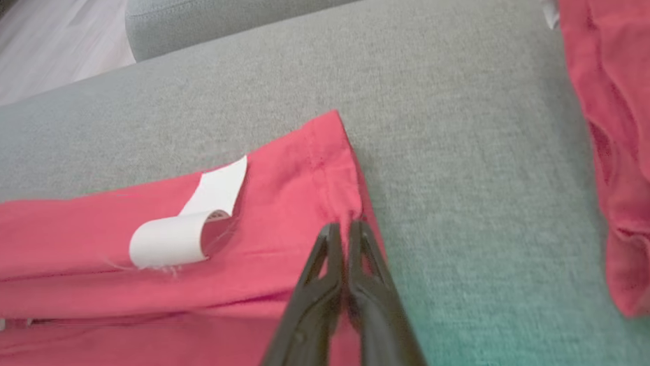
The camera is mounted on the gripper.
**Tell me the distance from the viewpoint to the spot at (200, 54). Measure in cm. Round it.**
28 cm

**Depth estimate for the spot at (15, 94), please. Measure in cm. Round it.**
130 cm

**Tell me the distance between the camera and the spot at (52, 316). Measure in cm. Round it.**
14 cm

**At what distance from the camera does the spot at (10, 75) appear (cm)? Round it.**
143 cm

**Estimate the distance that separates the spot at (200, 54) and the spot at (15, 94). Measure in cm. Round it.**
148 cm

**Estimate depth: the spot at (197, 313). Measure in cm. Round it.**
13 cm

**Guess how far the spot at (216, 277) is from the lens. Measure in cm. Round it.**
13 cm

